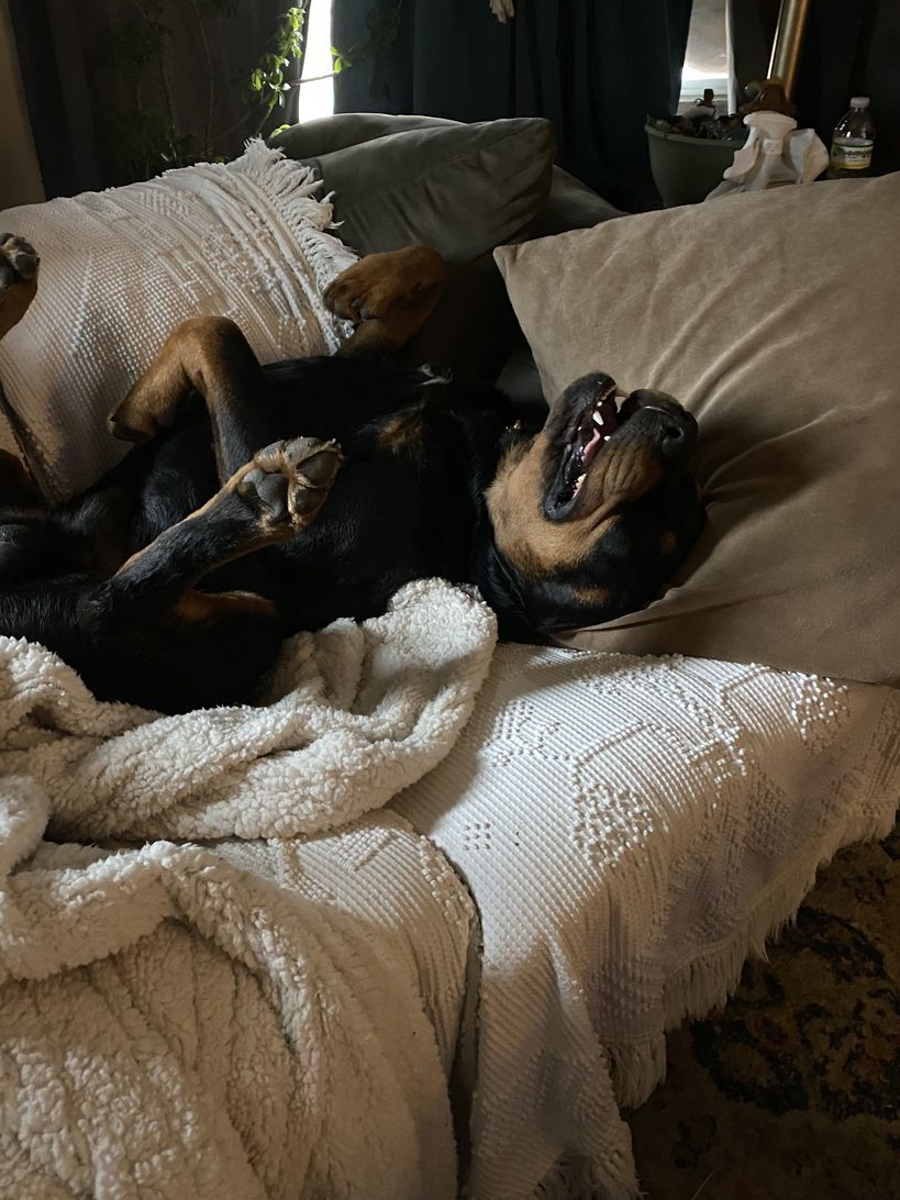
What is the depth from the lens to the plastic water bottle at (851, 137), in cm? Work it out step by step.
Edge pixels: (856, 97), (849, 177)
True size across the view ~ 17.5 cm
Size in the image = sqrt((856 - 849)**2 + (177 - 97)**2) = 80 px
Focal length ~ 1010 px
Distance = focal length * true size / size in the image = 1010 * 17.5 / 80 = 220.9 cm
